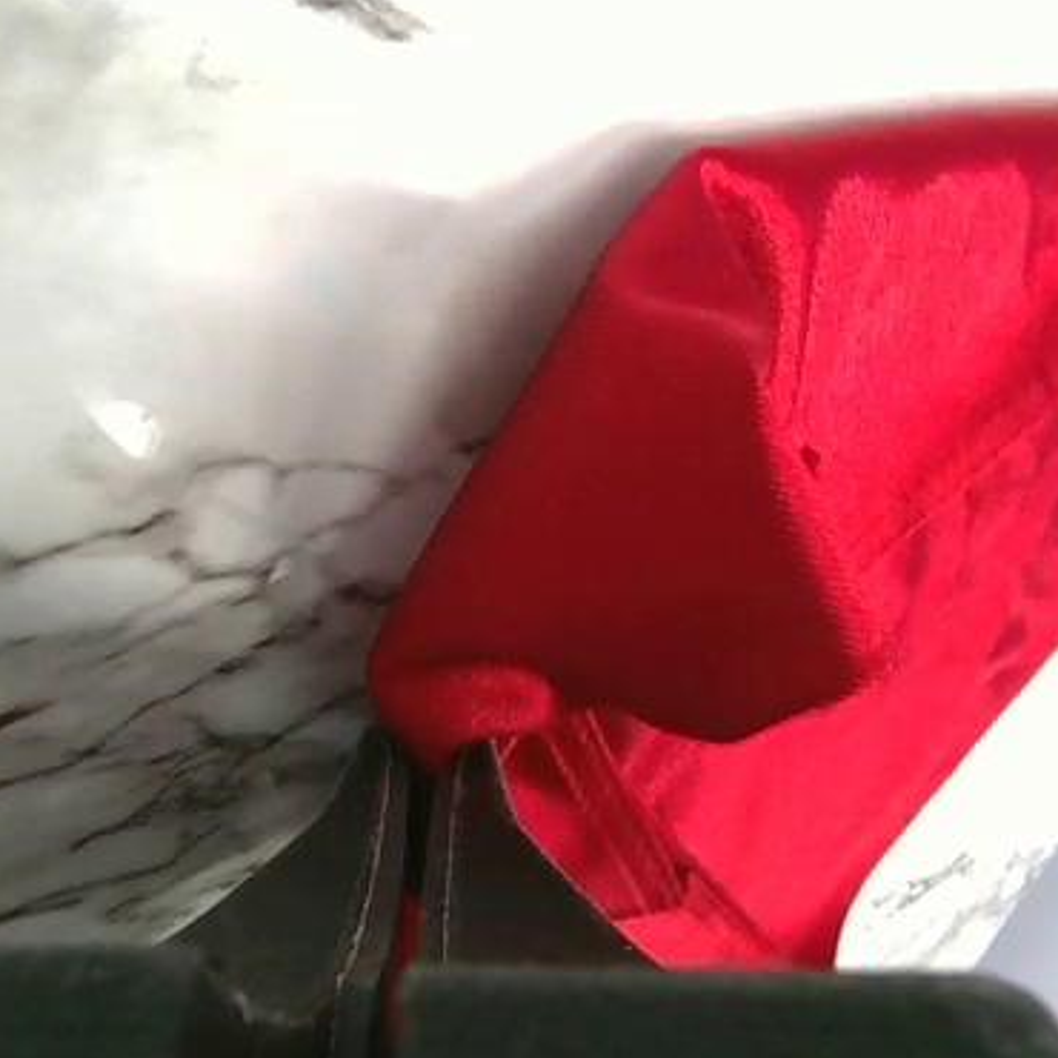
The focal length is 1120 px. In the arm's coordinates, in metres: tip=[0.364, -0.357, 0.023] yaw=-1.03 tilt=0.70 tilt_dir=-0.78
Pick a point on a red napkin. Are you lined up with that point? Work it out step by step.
Red napkin: pixel (799, 498)
Spot straight below the gripper: (399, 730)
Gap right in the image ≈ 0.041 m
Gap up in the image ≈ 0.035 m
Image right, in the arm's axes = (cos(yaw), sin(yaw)) = (cos(-1.03), sin(-1.03)) = (0.515, -0.857)
Image up, in the arm's axes = (-sin(yaw), cos(yaw)) = (0.857, 0.515)
Move = gap right × image right + gap up × image up = 0.041 × (0.515, -0.857) + 0.035 × (0.857, 0.515) = (0.051, -0.017) m
Target = tip + move = (0.364, -0.357) + (0.051, -0.017) = (0.415, -0.374) m
Distance to move = √(0.051² + (-0.017)²) = 0.054 m
Lined up (within 0.02 m)? 0.054 ≥ 0.02, so no
